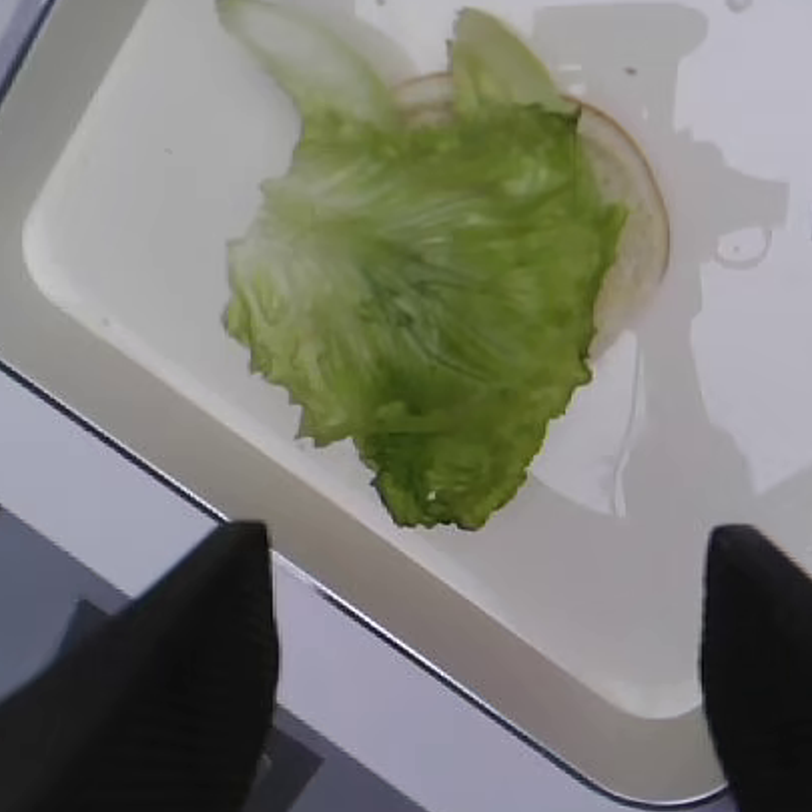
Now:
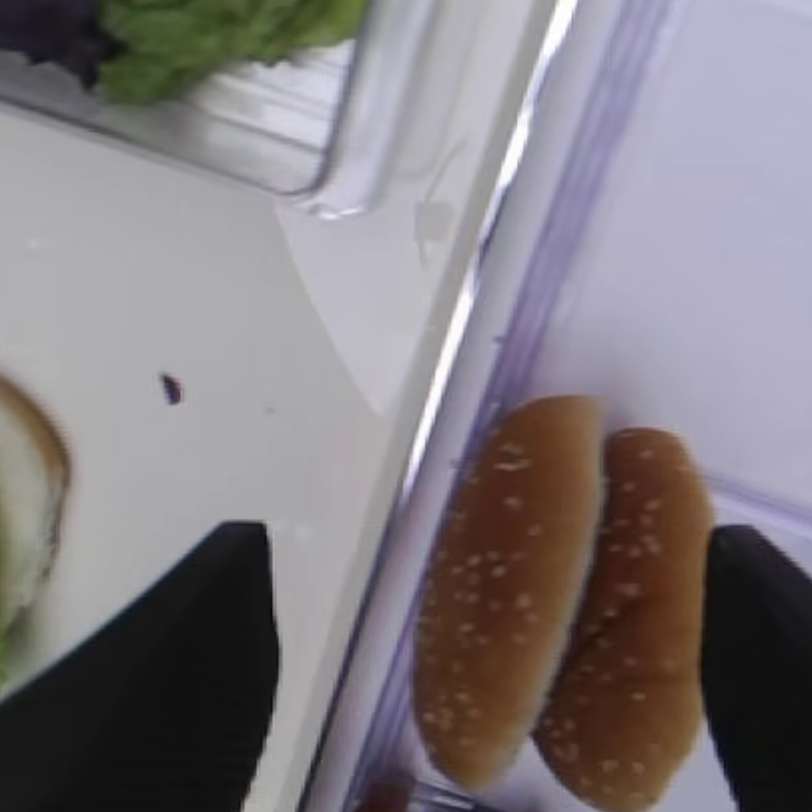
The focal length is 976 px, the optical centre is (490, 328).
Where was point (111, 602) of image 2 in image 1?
[622, 432]
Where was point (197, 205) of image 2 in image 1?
out of view
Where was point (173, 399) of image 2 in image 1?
out of view
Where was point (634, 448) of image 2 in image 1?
out of view
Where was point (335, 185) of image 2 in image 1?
out of view
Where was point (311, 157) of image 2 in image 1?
out of view
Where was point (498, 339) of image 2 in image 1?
out of view
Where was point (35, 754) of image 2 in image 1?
on the gripper
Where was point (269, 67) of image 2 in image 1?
out of view
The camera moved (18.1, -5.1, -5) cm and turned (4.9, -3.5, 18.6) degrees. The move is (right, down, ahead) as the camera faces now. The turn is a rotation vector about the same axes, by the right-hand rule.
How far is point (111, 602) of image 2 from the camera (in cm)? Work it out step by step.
Match in image 1: (622, 432)
Lens distortion: small
Without the rotation = (622, 432) rotated by (-4.9, 3.5, -18.6) degrees = (725, 459)
Shift in x = 725 - 111 = 614 px
Pixels from centre = 725 - 490 = 235 px
Depth = (focal length * move right - pixels from centre * move ahead) / shift = (976 * 18.1 - 235 * (-5)) / 614 = (17665.6 - (-1175)) / 614 = 18840.6 / 614 = 30.7 cm
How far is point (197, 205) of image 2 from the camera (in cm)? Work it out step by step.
Match in image 1: out of view, so can't triangulate
Depth by eye: about 27.6 cm
